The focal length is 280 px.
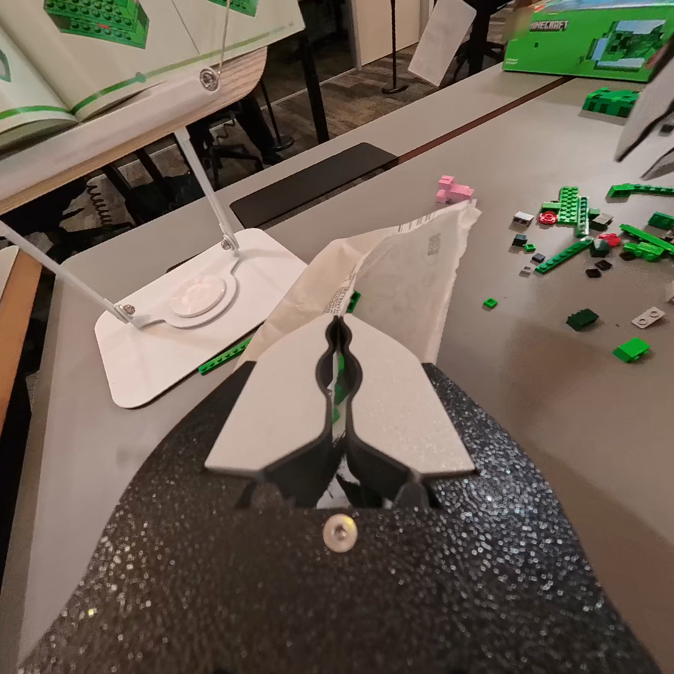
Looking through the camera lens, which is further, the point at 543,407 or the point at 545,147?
the point at 545,147

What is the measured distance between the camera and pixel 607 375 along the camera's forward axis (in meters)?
0.19

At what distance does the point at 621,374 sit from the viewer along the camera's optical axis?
0.19 meters

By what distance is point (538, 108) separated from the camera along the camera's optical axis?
435mm

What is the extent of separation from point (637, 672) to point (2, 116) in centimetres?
27.2

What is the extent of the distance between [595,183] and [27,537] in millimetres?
603

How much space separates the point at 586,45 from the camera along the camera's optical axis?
1.440ft

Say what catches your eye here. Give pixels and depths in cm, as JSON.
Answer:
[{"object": "grey table", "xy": [510, 401], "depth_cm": 19.6}, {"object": "white paper parts bag", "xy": [397, 277], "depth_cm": 15.6}, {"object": "white book stand", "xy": [189, 314], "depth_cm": 29.4}, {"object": "green set box", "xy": [590, 40], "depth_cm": 43.1}, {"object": "open instruction booklet", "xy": [109, 51], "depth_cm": 16.9}]

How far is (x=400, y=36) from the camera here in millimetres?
3352

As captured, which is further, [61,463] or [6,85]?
[61,463]

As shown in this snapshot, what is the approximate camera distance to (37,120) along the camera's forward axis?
0.15 m

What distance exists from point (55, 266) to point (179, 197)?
4.989 feet

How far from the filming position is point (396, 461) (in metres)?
0.07

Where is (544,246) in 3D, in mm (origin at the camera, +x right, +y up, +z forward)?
(199, 86, 271)

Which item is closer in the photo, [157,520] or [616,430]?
[157,520]

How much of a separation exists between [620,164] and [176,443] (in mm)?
492

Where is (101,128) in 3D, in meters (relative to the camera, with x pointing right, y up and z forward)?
(-0.145, 0.128, 0.174)

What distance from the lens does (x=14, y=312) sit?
31.9cm
